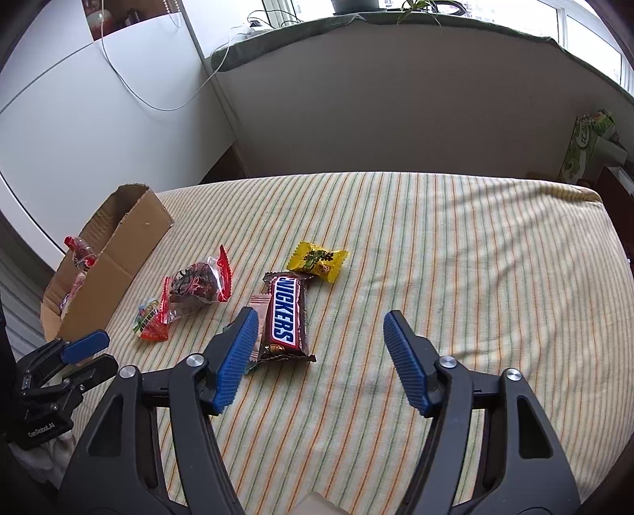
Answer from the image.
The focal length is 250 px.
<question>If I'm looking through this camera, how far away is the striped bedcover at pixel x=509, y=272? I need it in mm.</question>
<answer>150 millimeters</answer>
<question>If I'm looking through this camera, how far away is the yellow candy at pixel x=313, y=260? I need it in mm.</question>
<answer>193 millimeters</answer>
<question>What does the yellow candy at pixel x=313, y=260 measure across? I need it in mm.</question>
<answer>23 millimeters</answer>
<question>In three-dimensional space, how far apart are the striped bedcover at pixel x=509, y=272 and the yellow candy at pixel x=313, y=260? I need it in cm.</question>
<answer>16.2 centimeters</answer>
